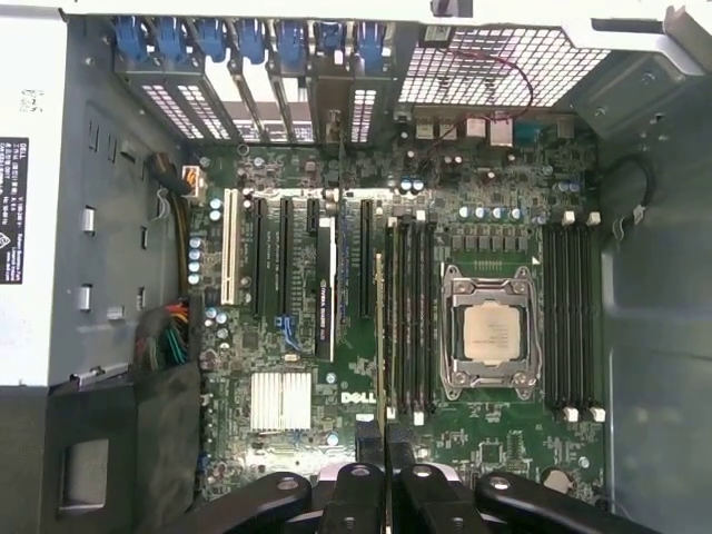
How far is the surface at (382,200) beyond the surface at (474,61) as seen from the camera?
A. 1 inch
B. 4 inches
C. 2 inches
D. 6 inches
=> B
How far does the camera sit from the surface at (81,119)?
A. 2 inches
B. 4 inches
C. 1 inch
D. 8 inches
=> D
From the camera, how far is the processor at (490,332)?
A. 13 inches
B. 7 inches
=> A
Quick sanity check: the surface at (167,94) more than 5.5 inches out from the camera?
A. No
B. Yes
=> B
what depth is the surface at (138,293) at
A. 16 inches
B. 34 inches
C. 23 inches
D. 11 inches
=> D
